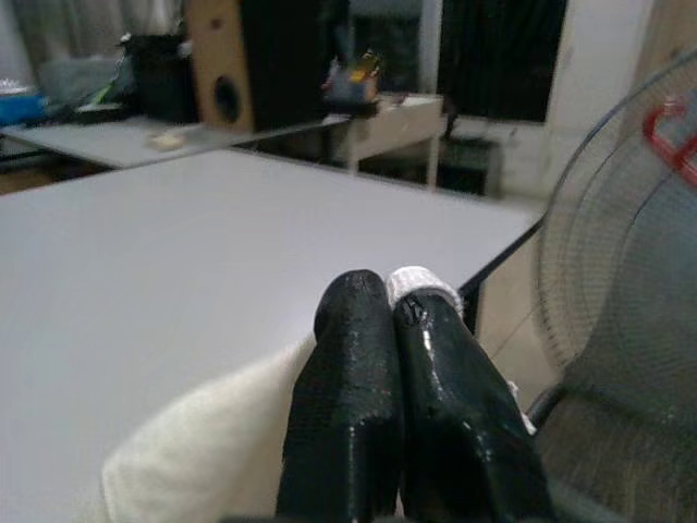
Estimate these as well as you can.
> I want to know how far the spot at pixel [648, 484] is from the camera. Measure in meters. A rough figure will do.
Maybe 0.49 m.
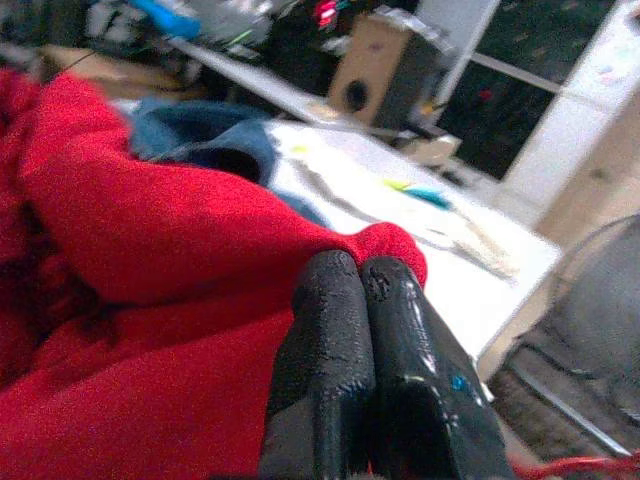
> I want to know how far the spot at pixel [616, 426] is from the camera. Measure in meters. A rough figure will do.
Maybe 0.86 m.
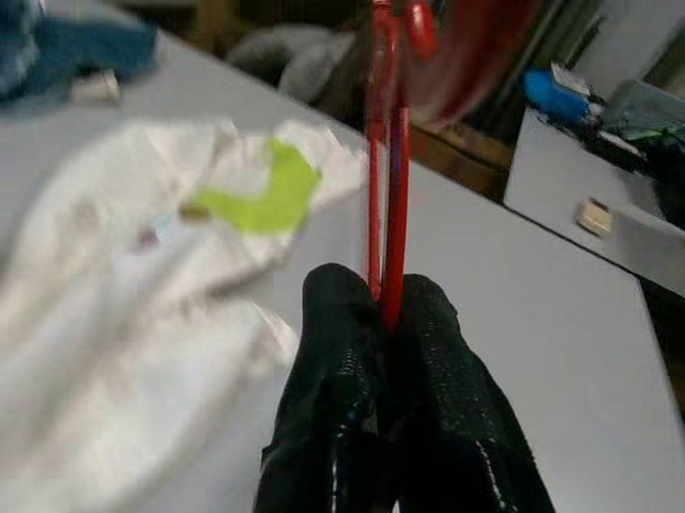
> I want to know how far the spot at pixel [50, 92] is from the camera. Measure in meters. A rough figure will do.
Maybe 0.44 m.
